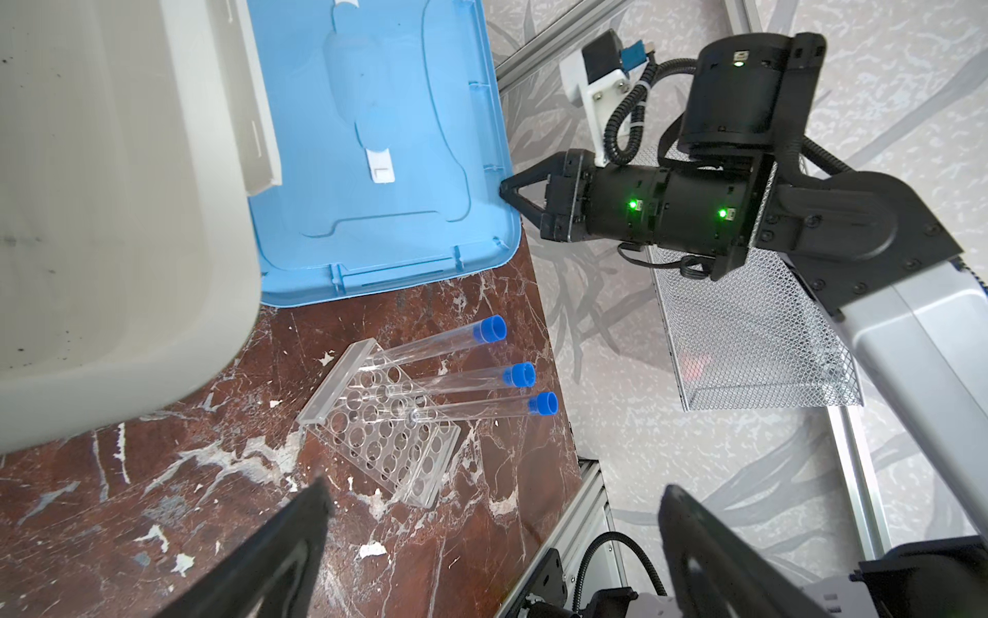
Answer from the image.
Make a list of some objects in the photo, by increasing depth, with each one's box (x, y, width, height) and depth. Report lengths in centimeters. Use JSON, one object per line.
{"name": "blue plastic lid", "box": [473, 315, 34, 28], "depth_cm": 22.2}
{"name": "test tube with blue cap", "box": [361, 315, 146, 56], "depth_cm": 22.2}
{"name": "blue plastic lid", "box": [503, 362, 33, 26], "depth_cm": 23.8}
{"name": "blue plastic lid", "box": [528, 392, 30, 24], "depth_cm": 25.8}
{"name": "blue plastic lid", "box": [248, 0, 273, 307], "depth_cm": 30.0}
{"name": "white metal mesh basket", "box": [654, 248, 208, 163], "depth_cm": 45.7}

